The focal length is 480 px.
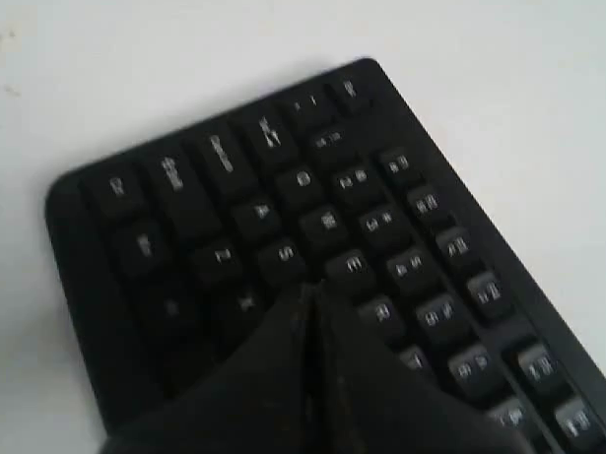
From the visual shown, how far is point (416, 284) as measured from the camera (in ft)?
0.538

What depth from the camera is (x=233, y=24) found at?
220 mm

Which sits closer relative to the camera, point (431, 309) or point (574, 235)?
point (431, 309)

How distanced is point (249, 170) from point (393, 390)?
0.118 m

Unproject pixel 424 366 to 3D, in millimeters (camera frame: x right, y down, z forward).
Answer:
(38, 44, 155)

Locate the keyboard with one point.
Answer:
(287, 227)

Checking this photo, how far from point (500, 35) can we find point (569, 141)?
61 mm

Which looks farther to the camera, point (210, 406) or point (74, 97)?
point (74, 97)

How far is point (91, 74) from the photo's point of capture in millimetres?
205

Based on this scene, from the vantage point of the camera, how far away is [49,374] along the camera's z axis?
16.3 centimetres

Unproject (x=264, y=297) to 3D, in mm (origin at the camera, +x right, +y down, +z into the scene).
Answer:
(-13, 23, 161)

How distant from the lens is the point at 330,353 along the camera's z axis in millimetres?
83

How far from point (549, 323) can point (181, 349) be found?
0.121 m

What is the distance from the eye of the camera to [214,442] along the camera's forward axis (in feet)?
0.172

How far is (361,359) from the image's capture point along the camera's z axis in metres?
0.080

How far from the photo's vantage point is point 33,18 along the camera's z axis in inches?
8.34

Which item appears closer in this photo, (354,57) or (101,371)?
(101,371)

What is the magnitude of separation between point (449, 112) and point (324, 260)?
97mm
